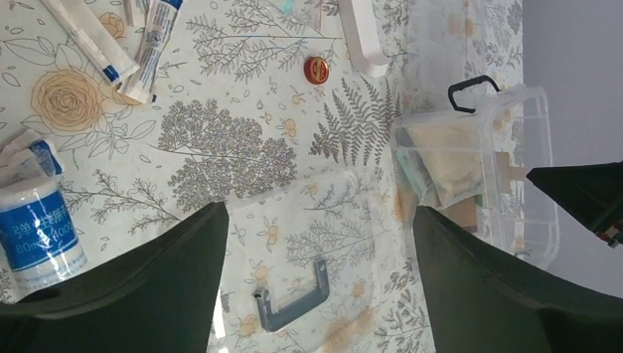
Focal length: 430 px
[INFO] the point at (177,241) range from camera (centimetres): 11
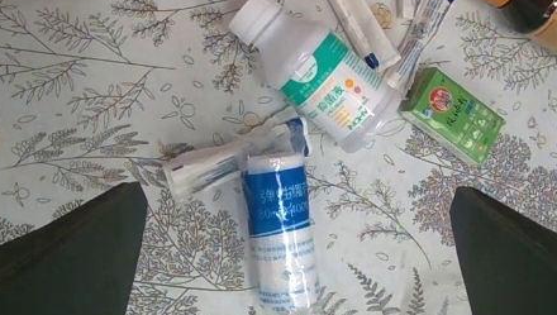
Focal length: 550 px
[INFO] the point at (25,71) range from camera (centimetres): 30
